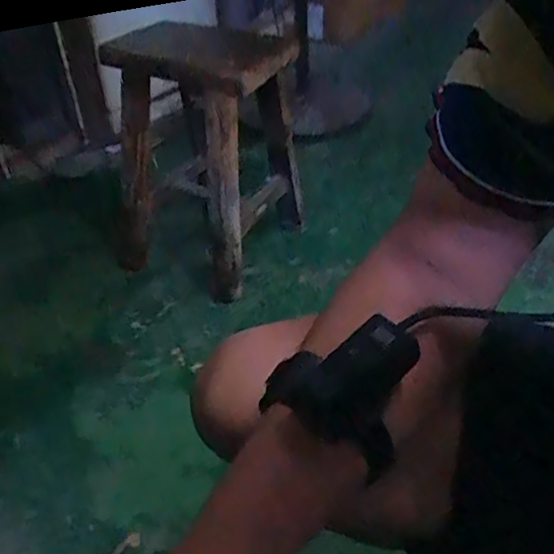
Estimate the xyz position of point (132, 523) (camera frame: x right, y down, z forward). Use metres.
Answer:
(-0.193, 0.331, 0.784)

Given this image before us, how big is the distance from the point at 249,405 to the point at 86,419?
613 mm

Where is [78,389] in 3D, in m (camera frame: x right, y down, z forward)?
(-0.322, 0.183, 0.952)

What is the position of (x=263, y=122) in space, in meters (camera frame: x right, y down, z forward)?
(-0.025, -0.286, 1.087)

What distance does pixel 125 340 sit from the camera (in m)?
1.069

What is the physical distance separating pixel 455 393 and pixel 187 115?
953 mm

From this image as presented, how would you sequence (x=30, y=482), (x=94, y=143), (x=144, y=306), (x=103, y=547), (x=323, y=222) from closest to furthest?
(x=103, y=547) < (x=30, y=482) < (x=144, y=306) < (x=323, y=222) < (x=94, y=143)

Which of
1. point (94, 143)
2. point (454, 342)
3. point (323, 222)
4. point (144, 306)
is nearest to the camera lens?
point (454, 342)

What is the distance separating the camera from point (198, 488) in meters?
0.826

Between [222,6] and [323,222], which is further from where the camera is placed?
[222,6]

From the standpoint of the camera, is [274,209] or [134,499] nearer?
[134,499]

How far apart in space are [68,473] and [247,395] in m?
0.566

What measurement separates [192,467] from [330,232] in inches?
26.51

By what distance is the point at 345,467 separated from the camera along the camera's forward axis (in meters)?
0.298

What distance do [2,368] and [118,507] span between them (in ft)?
2.027

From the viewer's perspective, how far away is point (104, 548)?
0.758 meters

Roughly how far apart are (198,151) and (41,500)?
695mm

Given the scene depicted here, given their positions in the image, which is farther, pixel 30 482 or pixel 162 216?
pixel 162 216

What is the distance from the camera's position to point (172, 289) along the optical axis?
1.206 metres

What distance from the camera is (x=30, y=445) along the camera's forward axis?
2.954 ft

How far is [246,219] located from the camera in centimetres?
107.7

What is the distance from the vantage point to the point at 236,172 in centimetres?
98.9

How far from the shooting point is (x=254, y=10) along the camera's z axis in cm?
197.6
